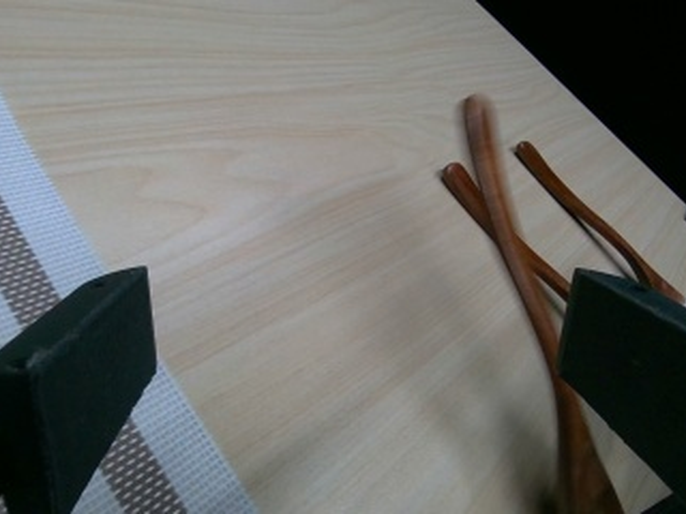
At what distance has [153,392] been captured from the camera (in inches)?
4.71

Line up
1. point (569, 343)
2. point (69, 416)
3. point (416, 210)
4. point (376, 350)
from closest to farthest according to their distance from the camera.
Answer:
point (69, 416)
point (569, 343)
point (376, 350)
point (416, 210)

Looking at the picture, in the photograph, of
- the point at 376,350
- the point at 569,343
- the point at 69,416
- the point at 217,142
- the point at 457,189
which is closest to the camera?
the point at 69,416

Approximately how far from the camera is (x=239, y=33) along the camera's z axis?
0.242 metres

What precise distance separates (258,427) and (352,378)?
1.48 inches

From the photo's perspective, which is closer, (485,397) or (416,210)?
(485,397)

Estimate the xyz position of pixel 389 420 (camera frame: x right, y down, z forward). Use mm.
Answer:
(15, 53, 152)

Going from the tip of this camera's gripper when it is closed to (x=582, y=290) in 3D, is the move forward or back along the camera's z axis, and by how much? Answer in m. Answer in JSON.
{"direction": "back", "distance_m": 0.022}

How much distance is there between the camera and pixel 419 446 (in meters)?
0.152

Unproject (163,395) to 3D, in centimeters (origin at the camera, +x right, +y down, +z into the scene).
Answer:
(-4.8, 3.7, 12.1)

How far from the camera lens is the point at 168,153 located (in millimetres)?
170

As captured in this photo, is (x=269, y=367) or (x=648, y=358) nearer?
(x=648, y=358)

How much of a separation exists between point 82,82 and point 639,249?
352mm

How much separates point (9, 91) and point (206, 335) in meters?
0.109

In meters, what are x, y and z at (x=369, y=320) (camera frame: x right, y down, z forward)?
(0.010, 0.023, 0.173)

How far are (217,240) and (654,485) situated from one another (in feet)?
0.665

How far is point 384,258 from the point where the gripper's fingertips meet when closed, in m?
0.084

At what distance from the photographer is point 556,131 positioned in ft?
1.290

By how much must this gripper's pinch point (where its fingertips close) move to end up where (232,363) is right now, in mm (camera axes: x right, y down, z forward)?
(-35, 24, 22)

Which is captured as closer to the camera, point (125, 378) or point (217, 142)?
point (125, 378)

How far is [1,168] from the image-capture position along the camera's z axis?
0.133 metres

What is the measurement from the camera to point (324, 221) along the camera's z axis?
19.1 cm

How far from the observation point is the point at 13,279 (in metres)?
0.117

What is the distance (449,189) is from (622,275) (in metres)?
0.133

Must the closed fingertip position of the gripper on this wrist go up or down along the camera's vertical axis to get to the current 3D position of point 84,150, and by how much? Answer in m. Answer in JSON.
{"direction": "up", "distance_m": 0.043}

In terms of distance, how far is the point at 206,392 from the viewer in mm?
127

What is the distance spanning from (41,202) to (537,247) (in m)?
0.239
